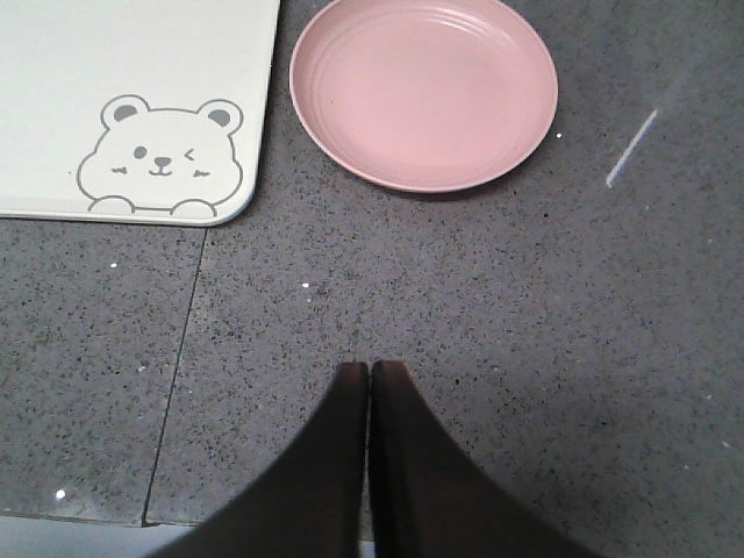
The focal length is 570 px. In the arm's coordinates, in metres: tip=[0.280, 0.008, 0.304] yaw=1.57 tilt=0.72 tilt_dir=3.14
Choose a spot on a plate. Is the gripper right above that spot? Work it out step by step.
Plate: pixel (430, 95)
Spot straight below the gripper: (360, 449)
Gap right in the image ≈ 0.049 m
Gap up in the image ≈ 0.262 m
Image right, in the arm's axes = (cos(yaw), sin(yaw)) = (cos(1.57), sin(1.57)) = (0.001, 1.000)
Image up, in the arm's axes = (-sin(yaw), cos(yaw)) = (-1.000, 0.001)
Move = gap right × image right + gap up × image up = 0.049 × (0.001, 1.000) + 0.262 × (-1.000, 0.001) = (-0.262, 0.049) m
New position = tip + move = (0.280, 0.008) + (-0.262, 0.049) = (0.018, 0.057) m
Distance to move = √((-0.262)² + 0.049²) = 0.267 m
Lined up (within 0.02 m)? 0.267 ≥ 0.02, so no
